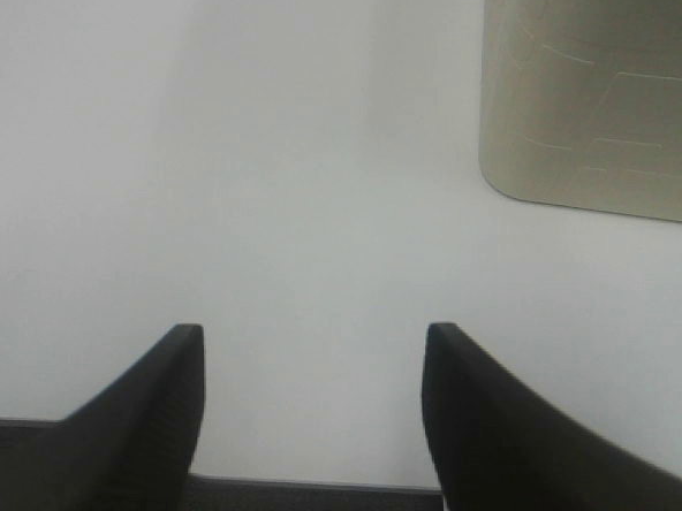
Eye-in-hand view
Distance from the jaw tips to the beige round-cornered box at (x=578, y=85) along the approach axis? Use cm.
18.0 cm
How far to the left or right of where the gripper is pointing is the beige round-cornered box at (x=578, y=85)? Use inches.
Right by 5.2 in
